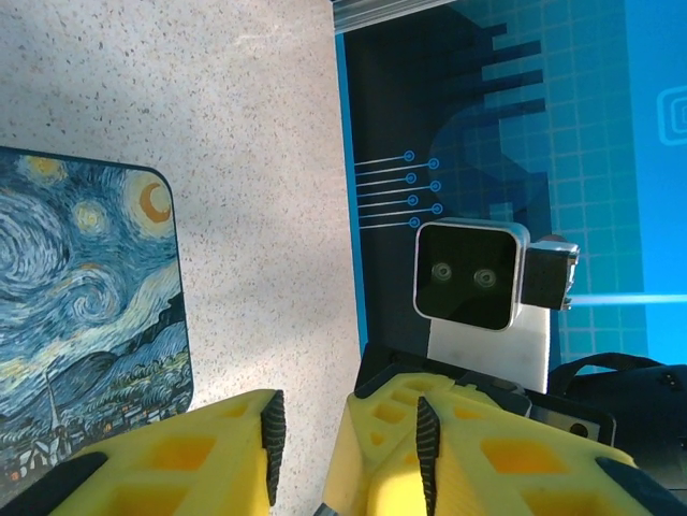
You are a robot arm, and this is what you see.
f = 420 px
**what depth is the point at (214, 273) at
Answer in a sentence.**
Its depth is about 0.359 m.

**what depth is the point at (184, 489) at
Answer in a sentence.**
Its depth is about 0.055 m.

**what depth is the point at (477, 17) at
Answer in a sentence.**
Its depth is about 0.650 m.

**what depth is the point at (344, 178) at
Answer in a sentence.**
Its depth is about 0.661 m.

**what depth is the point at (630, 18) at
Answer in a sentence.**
Its depth is about 0.575 m.

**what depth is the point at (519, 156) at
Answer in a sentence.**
Its depth is about 0.637 m.

